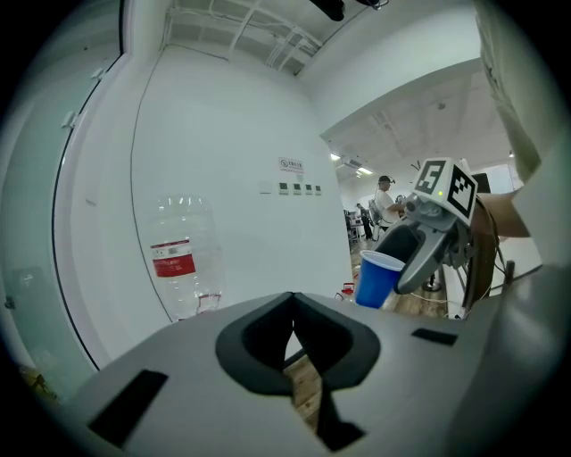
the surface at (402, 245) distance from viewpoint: 19.1 centimeters.
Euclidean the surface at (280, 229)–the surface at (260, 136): 74.1 centimeters.
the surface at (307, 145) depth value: 121.3 centimeters.
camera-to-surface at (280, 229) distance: 93.1 centimeters.
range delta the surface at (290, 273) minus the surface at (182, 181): 34.6 centimeters.
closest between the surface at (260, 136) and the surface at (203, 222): The surface at (203, 222).
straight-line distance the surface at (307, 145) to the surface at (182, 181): 113.5 centimeters.
